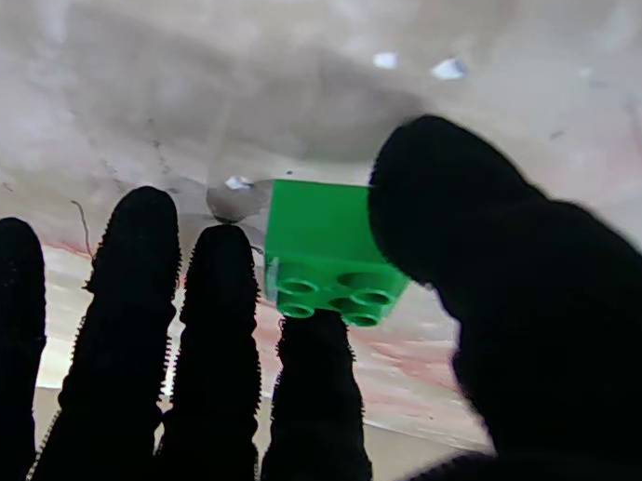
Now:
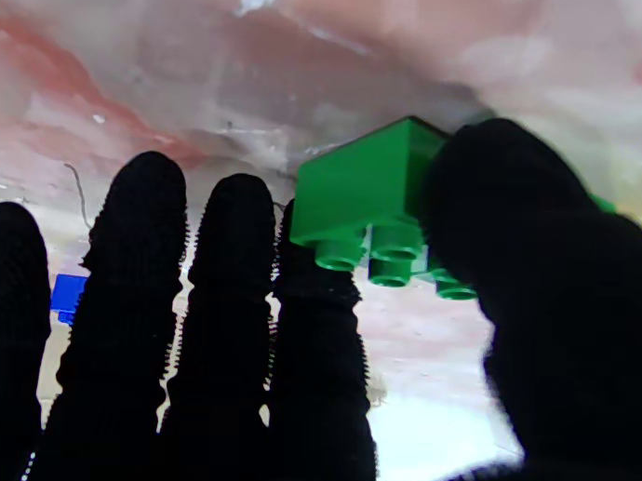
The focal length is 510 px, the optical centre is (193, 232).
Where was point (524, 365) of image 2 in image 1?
on the gripper
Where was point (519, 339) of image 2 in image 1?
on the gripper
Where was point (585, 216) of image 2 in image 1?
on the gripper
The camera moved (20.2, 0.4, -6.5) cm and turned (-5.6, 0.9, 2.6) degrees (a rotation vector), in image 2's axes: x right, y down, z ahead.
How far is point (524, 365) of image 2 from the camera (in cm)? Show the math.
In image 1: it moves with the camera, so can't triangulate
Estimated depth ≈ 6.0 cm
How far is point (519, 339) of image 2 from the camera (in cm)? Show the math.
In image 1: it moves with the camera, so can't triangulate
Estimated depth ≈ 6.2 cm
